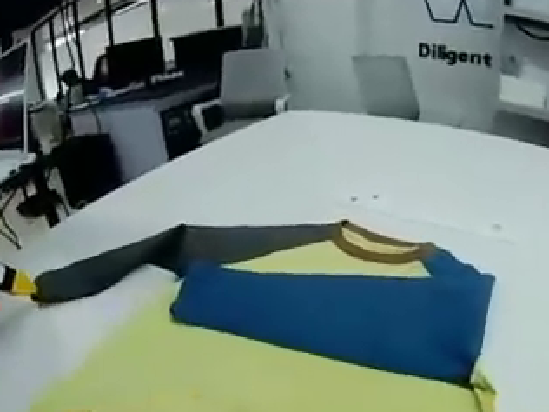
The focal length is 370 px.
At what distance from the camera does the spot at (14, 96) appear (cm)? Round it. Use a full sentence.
Seen from the camera, the spot at (14, 96) lies at a depth of 58 cm.

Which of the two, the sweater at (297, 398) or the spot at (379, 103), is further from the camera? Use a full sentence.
Of the sweater at (297, 398) and the spot at (379, 103), the one farther from the camera is the spot at (379, 103).

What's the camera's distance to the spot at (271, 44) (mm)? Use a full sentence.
Looking through the camera, the spot at (271, 44) is about 2459 mm away.

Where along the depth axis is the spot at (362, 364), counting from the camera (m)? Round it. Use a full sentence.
From the lens, the spot at (362, 364) is about 0.28 m away.

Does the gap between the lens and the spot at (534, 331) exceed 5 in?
yes

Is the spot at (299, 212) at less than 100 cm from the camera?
yes

